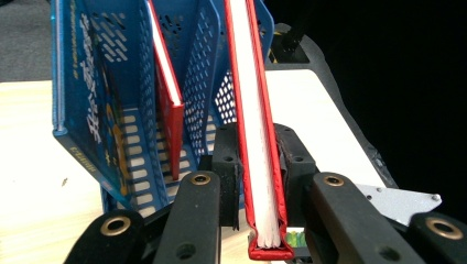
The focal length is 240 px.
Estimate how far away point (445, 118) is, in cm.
106.5
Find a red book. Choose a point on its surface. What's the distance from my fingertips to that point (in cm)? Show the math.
Where the fingertips would meet: at (253, 147), depth ≈ 11.4 cm
Red book: at (264, 200), depth ≈ 8.3 cm
Ahead = object depth - fingertip depth = 8.3 - 11.4 = -3.1 cm
Right of the fingertips ≈ 0.1 cm
Down from the fingertips ≈ 1.6 cm
Distance = √(ahead² + right² + down²) = √((-3.1)² + 0.1² + 1.6²) = 3.5 cm
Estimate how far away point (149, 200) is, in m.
0.419
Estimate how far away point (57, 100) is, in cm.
15.6
